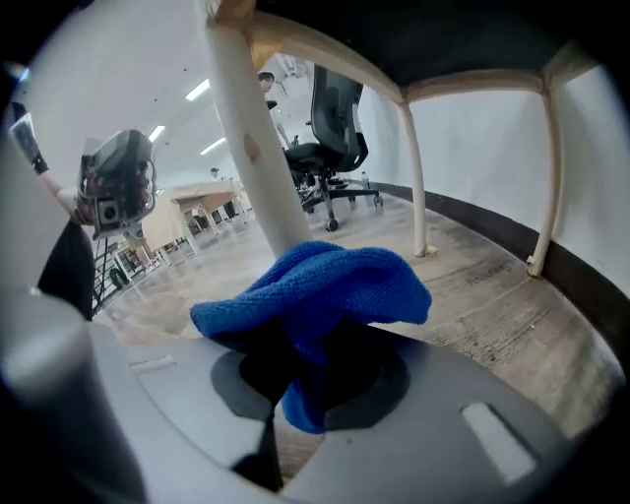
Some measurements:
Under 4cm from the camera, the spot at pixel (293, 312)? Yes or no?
No
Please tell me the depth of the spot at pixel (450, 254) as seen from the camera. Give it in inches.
12.5in
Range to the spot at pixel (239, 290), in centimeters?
48.4cm
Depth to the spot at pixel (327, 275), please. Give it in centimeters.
7.2cm
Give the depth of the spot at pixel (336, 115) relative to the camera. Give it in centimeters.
59.2cm
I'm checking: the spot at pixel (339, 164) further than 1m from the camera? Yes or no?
No
